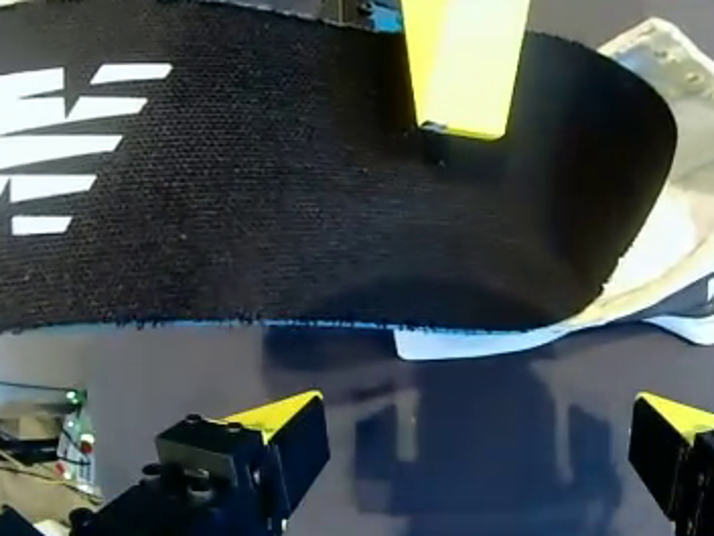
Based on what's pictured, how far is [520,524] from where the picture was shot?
0.575 ft

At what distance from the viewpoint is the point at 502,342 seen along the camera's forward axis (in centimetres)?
19.1

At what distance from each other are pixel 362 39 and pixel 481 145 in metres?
0.032

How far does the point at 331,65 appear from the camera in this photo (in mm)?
72

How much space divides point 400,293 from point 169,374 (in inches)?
9.12

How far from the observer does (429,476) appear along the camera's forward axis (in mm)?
195

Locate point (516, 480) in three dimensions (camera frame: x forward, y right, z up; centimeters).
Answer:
(18.1, 7.1, -10.6)

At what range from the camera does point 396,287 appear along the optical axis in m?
0.077

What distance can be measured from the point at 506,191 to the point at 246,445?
0.243 feet

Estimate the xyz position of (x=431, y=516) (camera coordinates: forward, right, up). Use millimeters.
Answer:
(190, 29, -127)

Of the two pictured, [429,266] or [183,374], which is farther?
[183,374]

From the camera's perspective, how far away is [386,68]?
75 millimetres

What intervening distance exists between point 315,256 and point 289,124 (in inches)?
0.89

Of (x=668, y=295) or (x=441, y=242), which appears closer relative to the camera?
(x=441, y=242)

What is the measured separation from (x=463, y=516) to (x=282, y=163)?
0.193 meters

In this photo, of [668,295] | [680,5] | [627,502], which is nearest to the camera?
[668,295]

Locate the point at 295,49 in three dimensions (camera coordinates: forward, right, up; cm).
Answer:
(6.9, -1.3, 3.8)

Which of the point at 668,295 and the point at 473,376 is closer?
the point at 668,295

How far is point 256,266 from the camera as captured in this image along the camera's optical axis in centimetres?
6.8

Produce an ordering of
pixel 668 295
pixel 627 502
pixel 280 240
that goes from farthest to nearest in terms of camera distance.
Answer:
pixel 627 502 > pixel 668 295 > pixel 280 240

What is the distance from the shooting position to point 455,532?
7.26 inches

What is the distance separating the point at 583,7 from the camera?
227 millimetres
